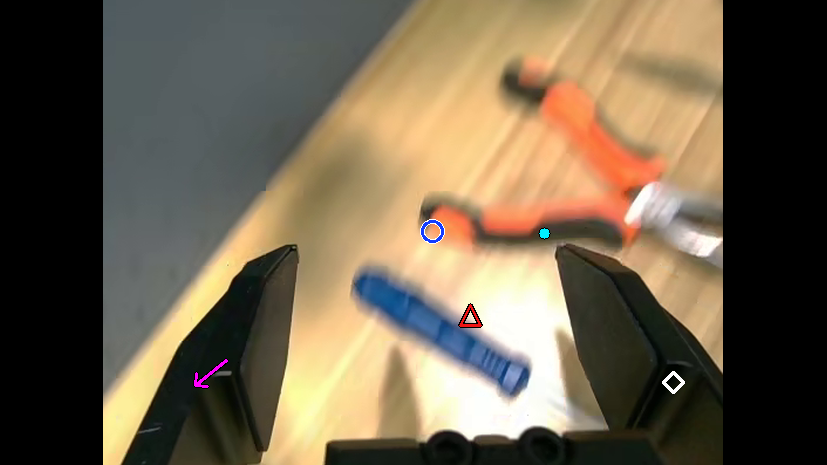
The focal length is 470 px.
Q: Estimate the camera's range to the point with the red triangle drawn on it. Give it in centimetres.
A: 20.8 cm
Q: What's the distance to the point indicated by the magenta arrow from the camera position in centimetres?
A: 7.5 cm
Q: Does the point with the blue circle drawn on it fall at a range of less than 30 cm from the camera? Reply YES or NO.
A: YES
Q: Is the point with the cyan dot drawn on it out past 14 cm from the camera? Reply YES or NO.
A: YES
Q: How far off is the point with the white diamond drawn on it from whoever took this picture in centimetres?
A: 8.1 cm
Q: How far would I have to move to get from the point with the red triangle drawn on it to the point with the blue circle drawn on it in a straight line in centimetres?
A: 4.7 cm
